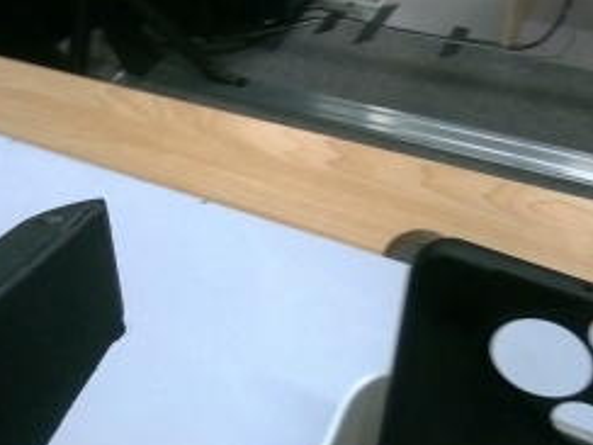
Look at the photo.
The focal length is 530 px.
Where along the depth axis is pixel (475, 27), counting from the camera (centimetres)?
~148.6 centimetres
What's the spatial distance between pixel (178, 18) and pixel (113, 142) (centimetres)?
~112.1 centimetres
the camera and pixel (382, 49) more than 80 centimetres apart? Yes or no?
Yes
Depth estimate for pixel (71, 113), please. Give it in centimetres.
~50.5 centimetres
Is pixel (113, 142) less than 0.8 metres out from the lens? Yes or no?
Yes
